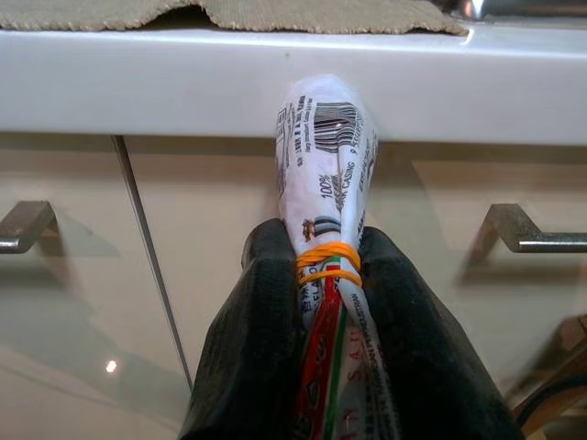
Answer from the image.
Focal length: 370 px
- depth of the spot at (170,293)
Report lengths in cm.
- approximately 22.7 centimeters
- If you stretched a string from the spot at (286,171) straight to the spot at (108,114), how long would it be (cm)?
- approximately 7.8 centimeters
- Can you tell how far the spot at (392,225) is from the camera (cm)?
- approximately 19.2 centimeters
